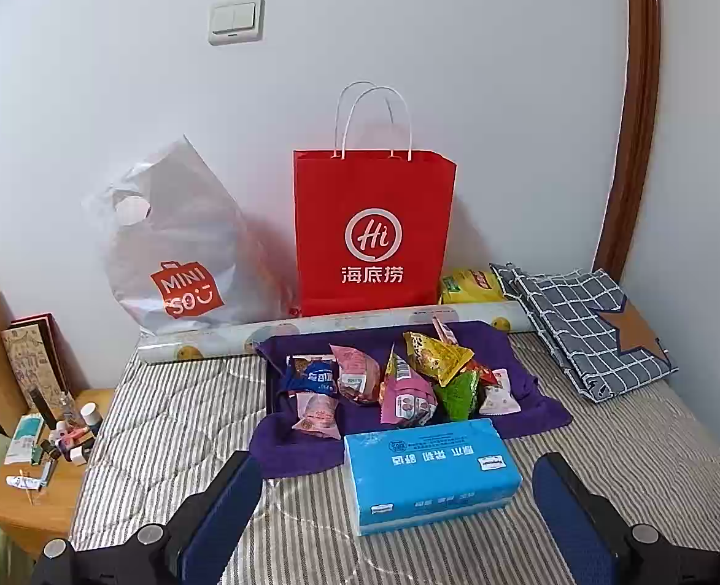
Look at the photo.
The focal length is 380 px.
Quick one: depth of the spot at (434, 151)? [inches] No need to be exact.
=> 25 in.
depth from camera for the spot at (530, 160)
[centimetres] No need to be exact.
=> 66 cm.
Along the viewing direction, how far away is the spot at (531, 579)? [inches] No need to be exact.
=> 9 in.
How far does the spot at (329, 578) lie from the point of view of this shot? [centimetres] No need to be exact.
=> 25 cm.
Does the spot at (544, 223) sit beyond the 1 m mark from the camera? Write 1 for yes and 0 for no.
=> 0
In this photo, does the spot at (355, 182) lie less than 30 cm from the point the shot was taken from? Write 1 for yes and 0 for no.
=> 0
